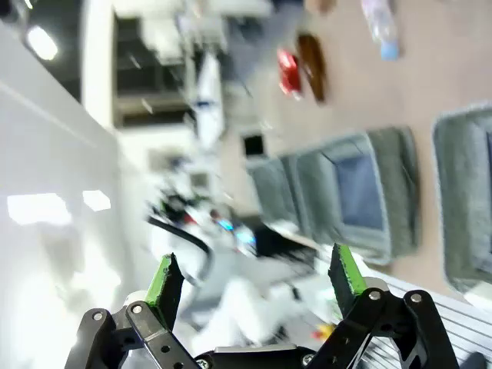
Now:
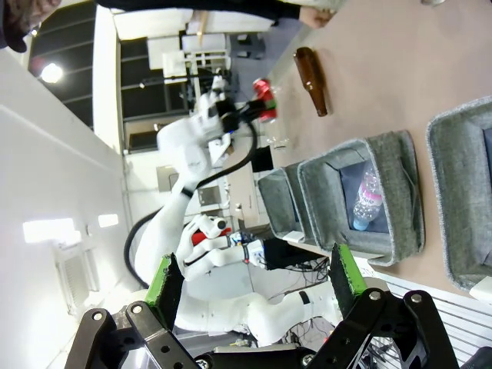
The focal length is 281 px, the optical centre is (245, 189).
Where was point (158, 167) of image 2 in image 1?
[150, 149]
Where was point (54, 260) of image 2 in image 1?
[44, 241]
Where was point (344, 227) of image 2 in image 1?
[338, 222]
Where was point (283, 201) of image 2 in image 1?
[275, 189]
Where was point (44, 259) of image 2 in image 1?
[33, 240]
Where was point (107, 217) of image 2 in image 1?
[97, 198]
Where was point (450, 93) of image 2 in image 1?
[456, 93]
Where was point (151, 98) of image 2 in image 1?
[145, 78]
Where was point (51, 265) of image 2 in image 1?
[40, 246]
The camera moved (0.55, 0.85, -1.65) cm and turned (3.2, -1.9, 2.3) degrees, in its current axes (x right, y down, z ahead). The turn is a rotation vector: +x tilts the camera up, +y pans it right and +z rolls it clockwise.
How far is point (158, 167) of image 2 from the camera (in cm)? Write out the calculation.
In image 1: (150, 149)
Lens distortion: small
Corrected for the turn = (150, 149) rotated by (-3.2, 1.9, -2.3) degrees = (160, 169)
Disparity in x = 160 − 158 = 2 px, too small to triangulate
Depth by eye ≈ 528.3 cm
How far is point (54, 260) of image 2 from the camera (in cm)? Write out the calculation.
In image 1: (44, 241)
Lens distortion: too large to triangulate
Depth by eye ≈ 206.0 cm
